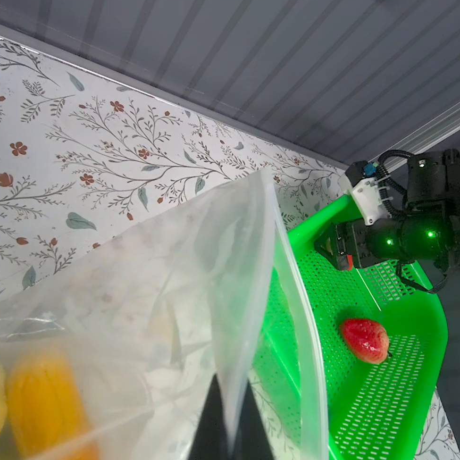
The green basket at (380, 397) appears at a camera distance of 43.1cm.
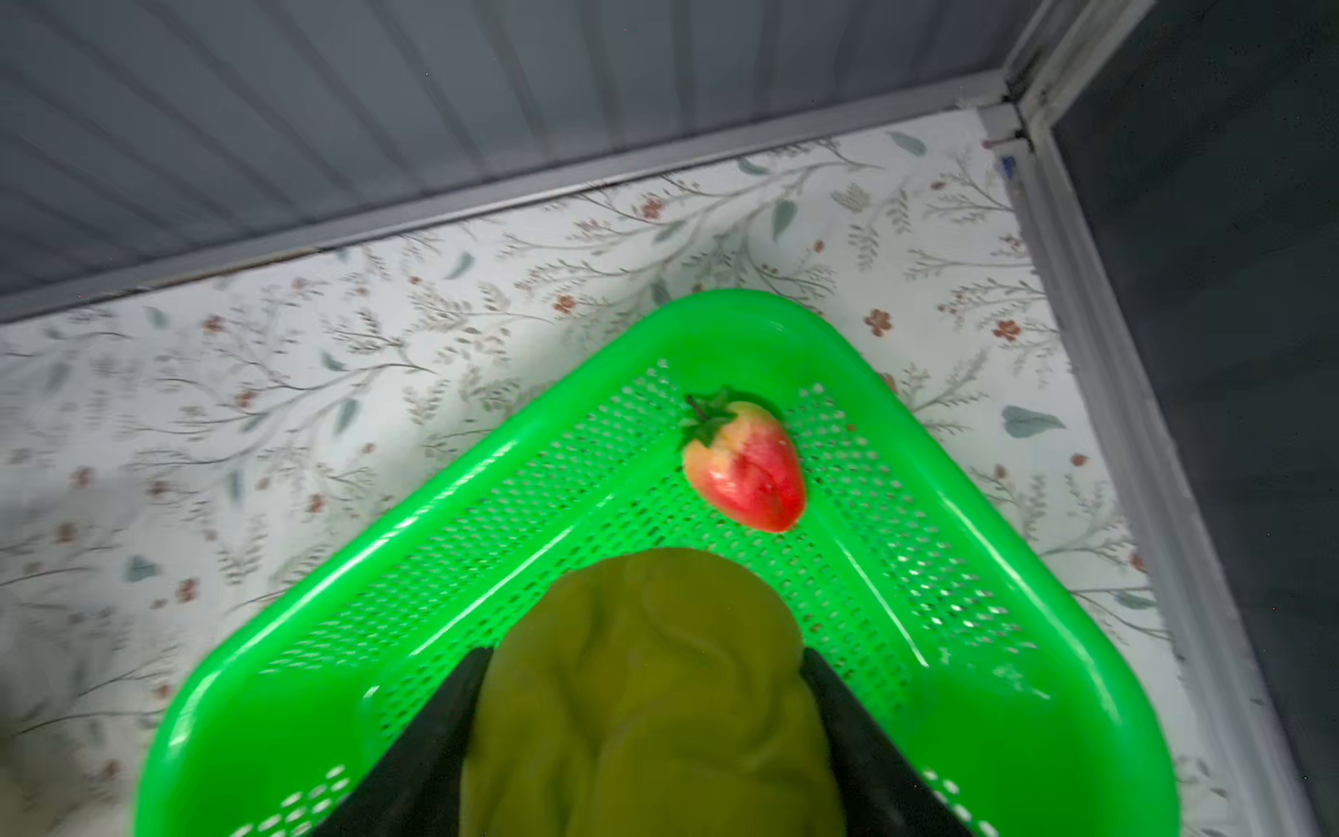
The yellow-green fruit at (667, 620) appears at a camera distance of 8.1cm.
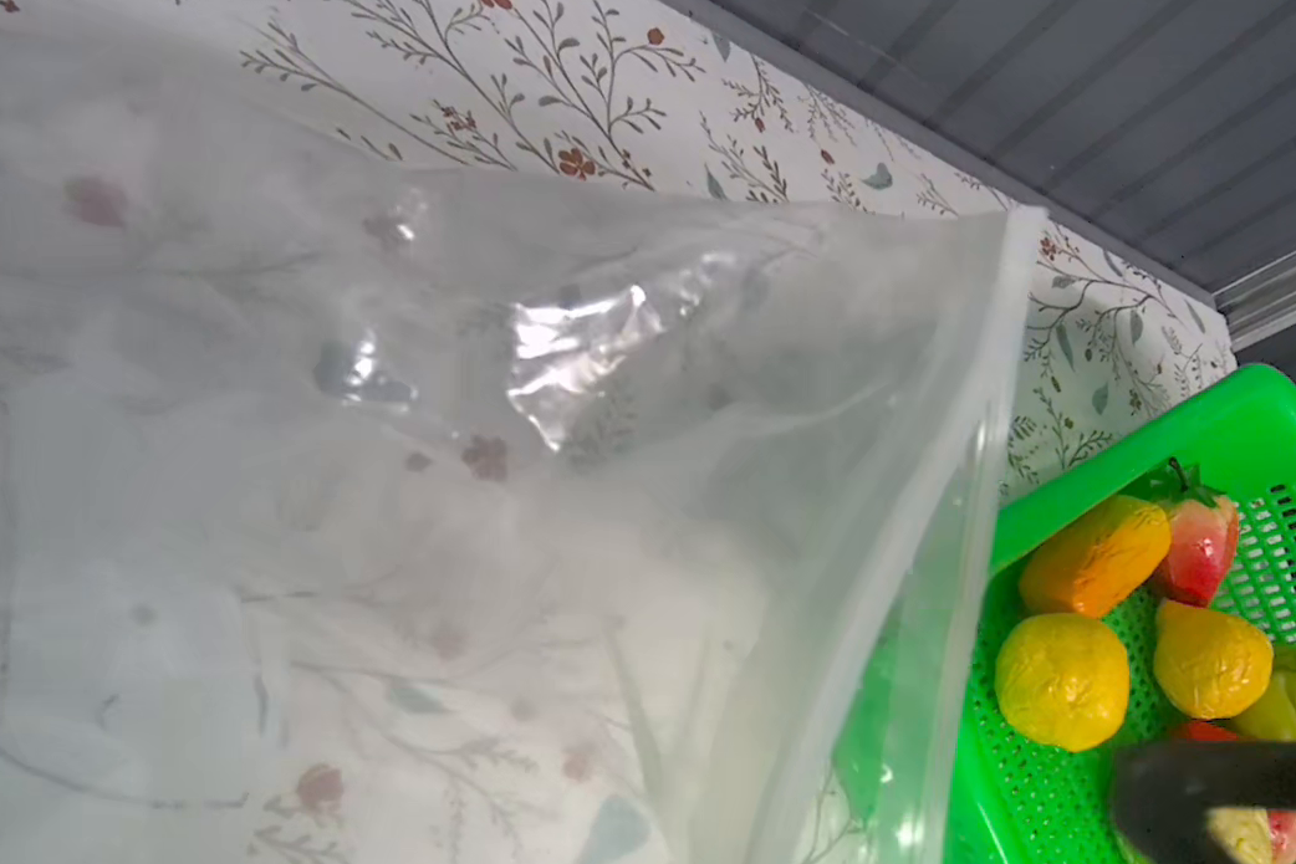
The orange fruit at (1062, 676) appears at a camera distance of 36.2cm.
